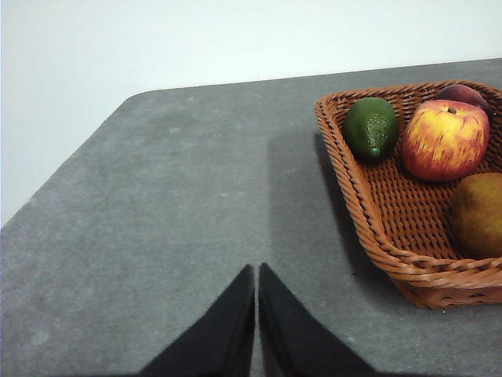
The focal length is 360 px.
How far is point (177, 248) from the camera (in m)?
0.309
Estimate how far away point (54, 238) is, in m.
0.337
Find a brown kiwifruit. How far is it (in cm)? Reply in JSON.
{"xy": [478, 213], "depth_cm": 23.7}
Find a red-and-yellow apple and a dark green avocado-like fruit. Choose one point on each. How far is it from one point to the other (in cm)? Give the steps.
Red-and-yellow apple: at (445, 139), depth ≈ 29.9 cm
Dark green avocado-like fruit: at (372, 126), depth ≈ 35.0 cm
Gap in the image plane ≈ 4.8 cm
Depth gap = 35.0 - 29.9 = 5.1 cm
Straight-line distance = √(gap in the image plane² + depth gap²) = √(4.8² + 5.1²) = 7.0 cm
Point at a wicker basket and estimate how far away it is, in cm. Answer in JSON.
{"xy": [376, 227], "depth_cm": 21.7}
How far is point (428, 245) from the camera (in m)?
0.273
